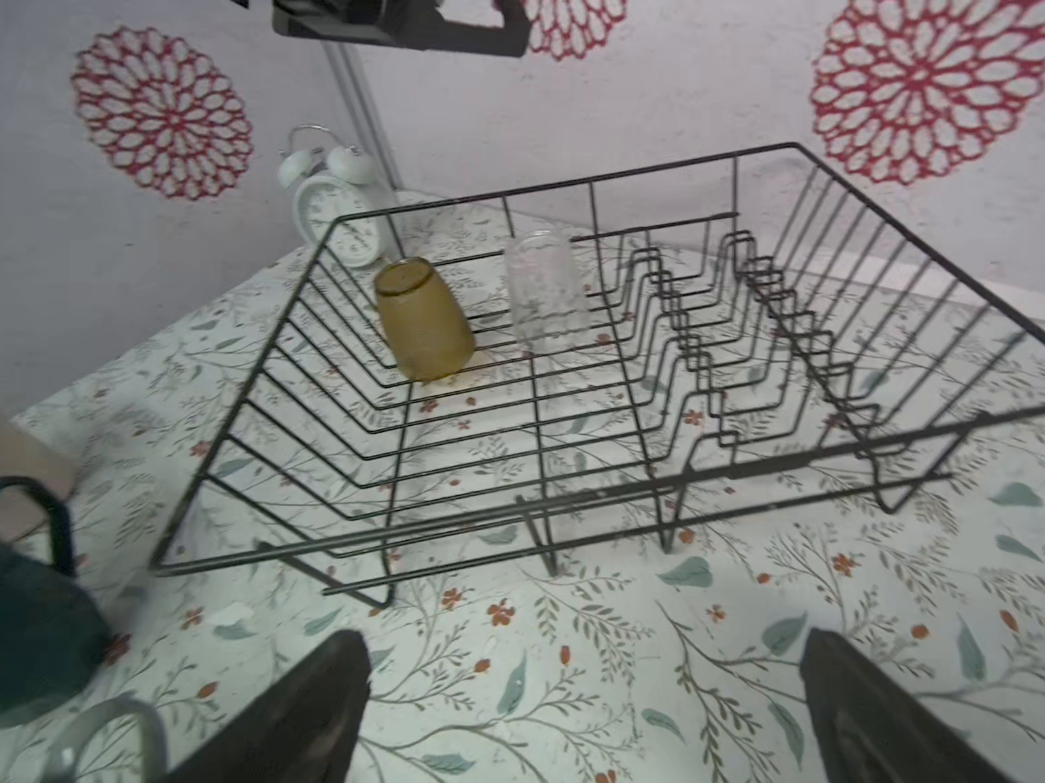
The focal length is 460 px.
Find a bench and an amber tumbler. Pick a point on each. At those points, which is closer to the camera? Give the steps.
Bench: at (928, 671), depth ≈ 24.7 cm
Amber tumbler: at (423, 319), depth ≈ 37.6 cm
Comparison: 24.7 < 37.6
Closer: bench
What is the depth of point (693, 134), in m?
0.514
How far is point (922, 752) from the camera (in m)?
0.065
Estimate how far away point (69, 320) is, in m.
0.534
